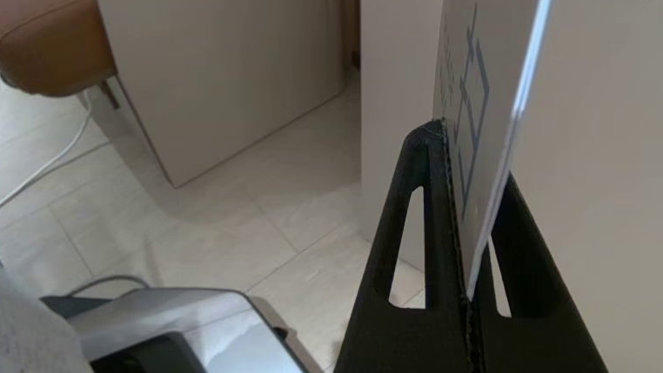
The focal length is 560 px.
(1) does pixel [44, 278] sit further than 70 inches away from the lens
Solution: No.
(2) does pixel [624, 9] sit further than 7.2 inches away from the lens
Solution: Yes.
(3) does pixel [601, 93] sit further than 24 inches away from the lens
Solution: No.
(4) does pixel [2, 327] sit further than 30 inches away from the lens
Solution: No.
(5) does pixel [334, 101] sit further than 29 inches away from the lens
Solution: Yes.
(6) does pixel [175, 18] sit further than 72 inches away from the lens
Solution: No.
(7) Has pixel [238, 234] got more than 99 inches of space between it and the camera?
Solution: No.
